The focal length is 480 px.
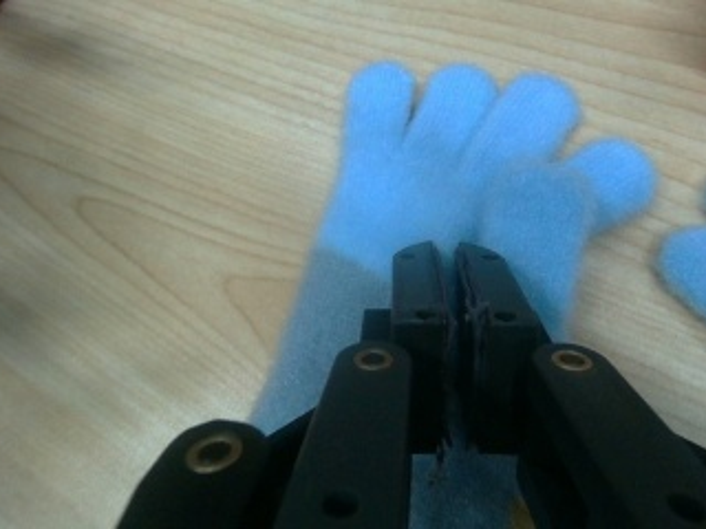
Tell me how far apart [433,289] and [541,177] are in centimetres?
3.5

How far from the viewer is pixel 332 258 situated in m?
0.101

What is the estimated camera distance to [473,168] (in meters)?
0.100

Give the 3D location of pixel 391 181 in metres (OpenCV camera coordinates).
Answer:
(0.009, -0.018, 0.103)

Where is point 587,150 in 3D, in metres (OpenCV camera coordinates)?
(0.050, -0.024, 0.098)

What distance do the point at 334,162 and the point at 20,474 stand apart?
0.369ft

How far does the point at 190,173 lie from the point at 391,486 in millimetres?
124

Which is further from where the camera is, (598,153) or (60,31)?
(60,31)

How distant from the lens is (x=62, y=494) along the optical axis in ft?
0.399

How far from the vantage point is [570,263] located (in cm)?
8.6

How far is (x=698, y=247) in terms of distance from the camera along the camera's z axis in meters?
0.102

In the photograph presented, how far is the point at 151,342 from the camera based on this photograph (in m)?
0.131

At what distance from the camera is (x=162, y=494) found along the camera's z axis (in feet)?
0.164

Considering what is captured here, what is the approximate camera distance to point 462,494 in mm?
78

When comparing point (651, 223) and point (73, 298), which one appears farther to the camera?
point (73, 298)

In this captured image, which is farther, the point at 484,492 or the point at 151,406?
the point at 151,406

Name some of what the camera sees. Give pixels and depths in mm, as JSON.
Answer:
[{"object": "table", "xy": [118, 221], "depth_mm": 147}, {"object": "blue fleece glove", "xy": [448, 175], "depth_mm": 101}]

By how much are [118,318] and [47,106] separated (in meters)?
0.086
